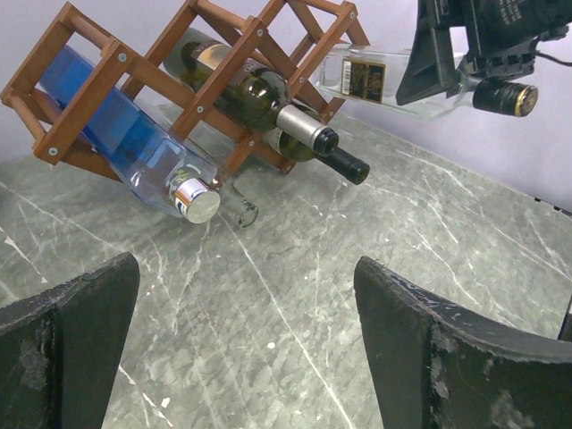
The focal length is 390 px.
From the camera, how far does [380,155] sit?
0.678 meters

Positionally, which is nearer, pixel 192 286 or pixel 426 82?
pixel 426 82

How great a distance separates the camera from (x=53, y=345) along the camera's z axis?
3.33 inches

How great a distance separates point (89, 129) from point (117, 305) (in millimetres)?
301

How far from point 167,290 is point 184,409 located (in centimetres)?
13.1

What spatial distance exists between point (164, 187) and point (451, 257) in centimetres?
37.7

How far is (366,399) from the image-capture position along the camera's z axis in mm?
359

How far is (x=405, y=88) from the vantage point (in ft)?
1.346

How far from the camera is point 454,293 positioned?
1.532ft

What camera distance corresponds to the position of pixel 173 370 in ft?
1.162

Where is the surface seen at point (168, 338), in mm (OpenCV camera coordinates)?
(-118, 124, 378)

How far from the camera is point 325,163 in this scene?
0.510 meters

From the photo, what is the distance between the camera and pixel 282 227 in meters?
0.516

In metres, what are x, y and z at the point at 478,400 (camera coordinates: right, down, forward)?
(0.032, 0.031, 0.066)

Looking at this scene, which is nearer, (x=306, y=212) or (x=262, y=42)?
(x=262, y=42)

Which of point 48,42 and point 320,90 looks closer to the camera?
point 48,42

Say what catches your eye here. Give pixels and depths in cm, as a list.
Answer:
- blue bottle [133, 143]: 33.6 cm
- reddish-brown wine rack [187, 71]: 49.3 cm

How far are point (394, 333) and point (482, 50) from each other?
13.00 inches
